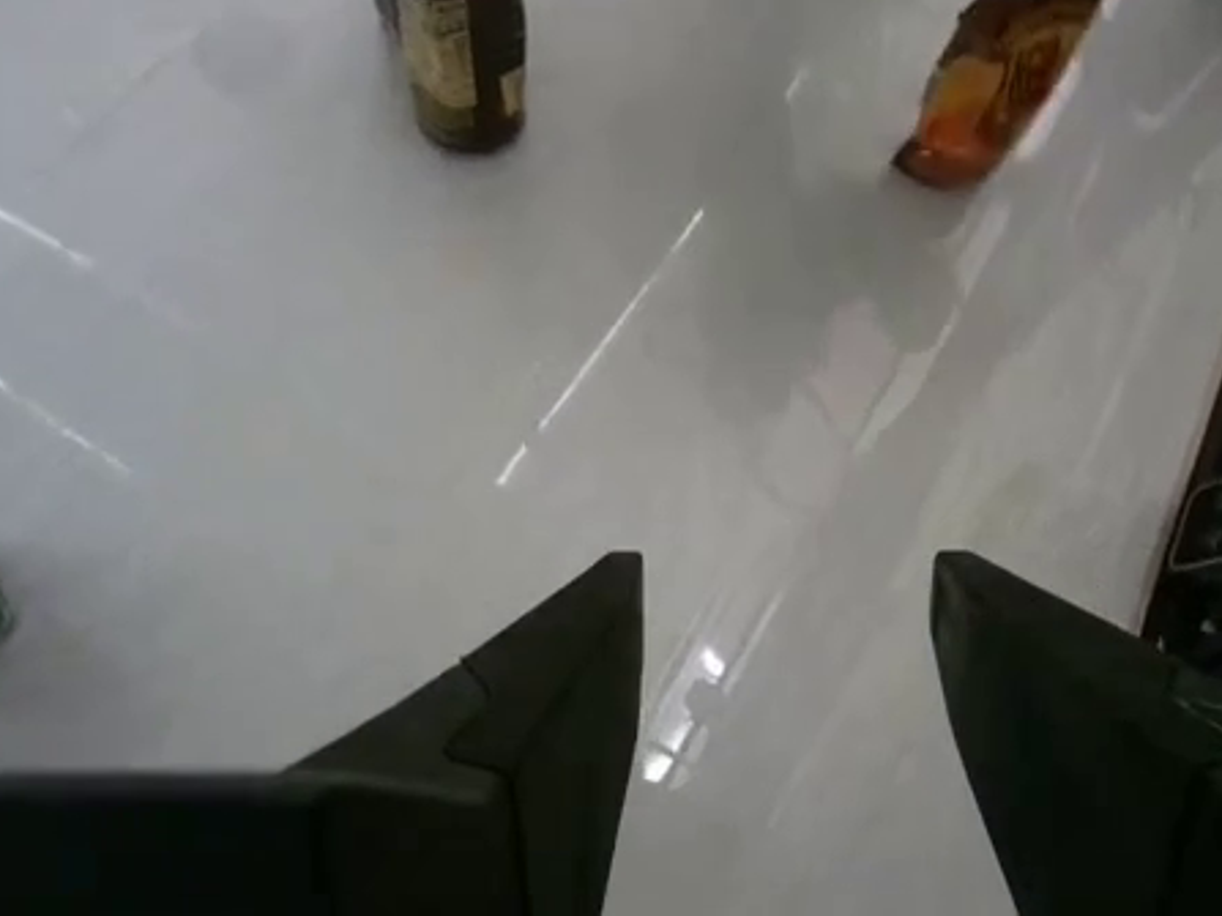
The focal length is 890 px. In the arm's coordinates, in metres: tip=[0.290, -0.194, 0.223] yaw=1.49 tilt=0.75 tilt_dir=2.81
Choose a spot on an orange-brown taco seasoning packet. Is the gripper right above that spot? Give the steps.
Orange-brown taco seasoning packet: pixel (1021, 25)
Going straight down, the gripper lands at: (599, 713)
Error right in the picture ~ 0.141 m
Error up in the picture ~ 0.250 m
Picture right, in the arm's axes = (cos(yaw), sin(yaw)) = (cos(1.49), sin(1.49)) = (0.081, 0.997)
Picture up, in the arm's axes = (-sin(yaw), cos(yaw)) = (-0.997, 0.081)
Move = error right * picture right + error up * picture up = 0.141 * (0.081, 0.997) + 0.250 * (-0.997, 0.081) = (-0.238, 0.161) m
Target = tip + move = (0.290, -0.194) + (-0.238, 0.161) = (0.052, -0.033) m
Length of the move = sqrt((-0.238)**2 + 0.161**2) = 0.287 m
Lined up (within 0.02 m)? 0.287 >= 0.02, so no
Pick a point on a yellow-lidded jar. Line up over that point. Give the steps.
Yellow-lidded jar: pixel (449, 69)
Going straight down, the gripper lands at: (599, 713)
Error right in the picture ~ -0.074 m
Error up in the picture ~ 0.235 m
Picture right, in the arm's axes = (cos(yaw), sin(yaw)) = (cos(1.49), sin(1.49)) = (0.081, 0.997)
Picture up, in the arm's axes = (-sin(yaw), cos(yaw)) = (-0.997, 0.081)
Move = error right * picture right + error up * picture up = -0.074 * (0.081, 0.997) + 0.235 * (-0.997, 0.081) = (-0.240, -0.055) m
Target = tip + move = (0.290, -0.194) + (-0.240, -0.055) = (0.050, -0.249) m
Length of the move = sqrt((-0.240)**2 + (-0.055)**2) = 0.246 m
Lined up before moving (within 0.02 m)? 0.246 >= 0.02, so no
